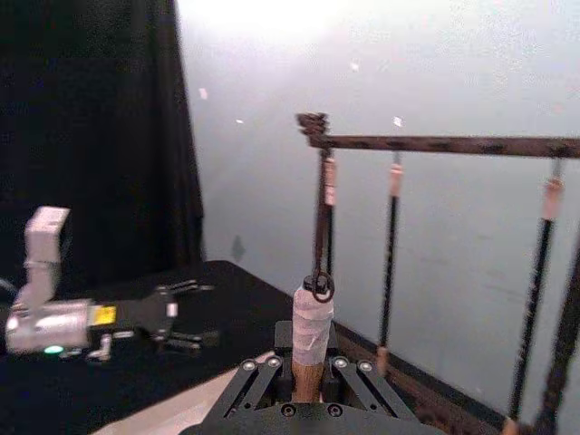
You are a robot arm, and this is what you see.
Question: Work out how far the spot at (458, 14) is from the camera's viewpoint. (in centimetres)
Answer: Looks like 41.5 centimetres.

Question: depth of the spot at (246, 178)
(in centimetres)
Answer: Approximately 86.2 centimetres.

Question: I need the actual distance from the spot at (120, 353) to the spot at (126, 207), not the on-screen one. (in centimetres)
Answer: It comes to 52.1 centimetres.

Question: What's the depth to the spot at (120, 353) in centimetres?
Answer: About 58.8 centimetres from the camera.

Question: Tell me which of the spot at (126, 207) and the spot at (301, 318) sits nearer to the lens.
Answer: The spot at (301, 318) is closer.

